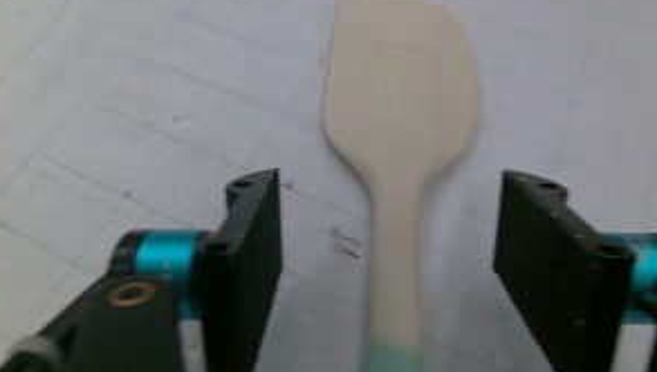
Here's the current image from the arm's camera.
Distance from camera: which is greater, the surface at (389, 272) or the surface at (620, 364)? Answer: the surface at (389, 272)
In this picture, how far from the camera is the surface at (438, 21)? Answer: approx. 15.5 cm
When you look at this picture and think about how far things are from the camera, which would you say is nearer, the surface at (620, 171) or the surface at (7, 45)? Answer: the surface at (620, 171)
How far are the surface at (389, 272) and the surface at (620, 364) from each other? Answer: approx. 4.9 cm
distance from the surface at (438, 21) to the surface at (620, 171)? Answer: approx. 7.1 cm
